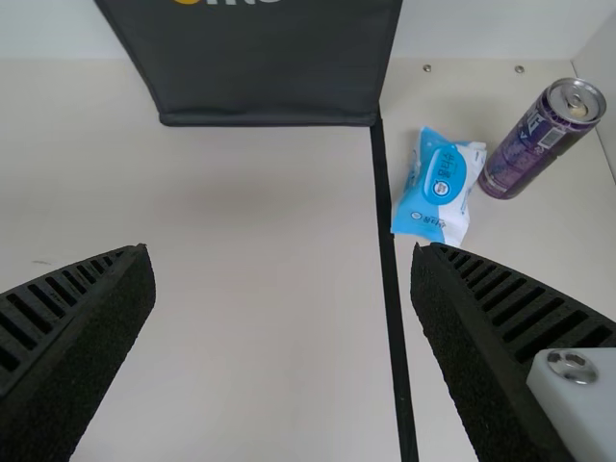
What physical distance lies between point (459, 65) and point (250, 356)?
1.680 feet

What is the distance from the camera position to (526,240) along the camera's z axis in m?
0.463

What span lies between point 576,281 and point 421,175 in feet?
0.735

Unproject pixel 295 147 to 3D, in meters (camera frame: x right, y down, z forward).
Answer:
(-0.019, -0.111, 0.509)

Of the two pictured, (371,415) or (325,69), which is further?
(325,69)

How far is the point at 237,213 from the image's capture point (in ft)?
1.542

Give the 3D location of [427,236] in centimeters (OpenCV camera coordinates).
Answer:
(14.1, 0.7, 44.6)

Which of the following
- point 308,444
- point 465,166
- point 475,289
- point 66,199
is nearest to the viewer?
point 475,289

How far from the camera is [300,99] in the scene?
48.7cm

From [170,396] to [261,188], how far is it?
0.258 meters

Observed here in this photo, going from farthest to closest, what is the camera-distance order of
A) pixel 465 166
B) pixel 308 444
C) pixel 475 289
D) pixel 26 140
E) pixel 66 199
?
pixel 26 140 > pixel 66 199 > pixel 465 166 > pixel 308 444 > pixel 475 289

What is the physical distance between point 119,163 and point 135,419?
0.312m

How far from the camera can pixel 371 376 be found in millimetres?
399

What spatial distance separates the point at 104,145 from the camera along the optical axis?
505 mm

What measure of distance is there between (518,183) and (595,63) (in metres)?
0.265

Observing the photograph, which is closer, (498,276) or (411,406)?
(498,276)

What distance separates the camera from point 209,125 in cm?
51.7

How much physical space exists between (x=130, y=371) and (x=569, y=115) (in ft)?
1.658

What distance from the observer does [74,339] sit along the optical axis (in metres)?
0.075

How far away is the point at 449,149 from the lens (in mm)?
441

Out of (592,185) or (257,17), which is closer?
(257,17)

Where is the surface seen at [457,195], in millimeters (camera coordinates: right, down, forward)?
(167, -39, 422)

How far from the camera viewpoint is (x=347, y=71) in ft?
1.457
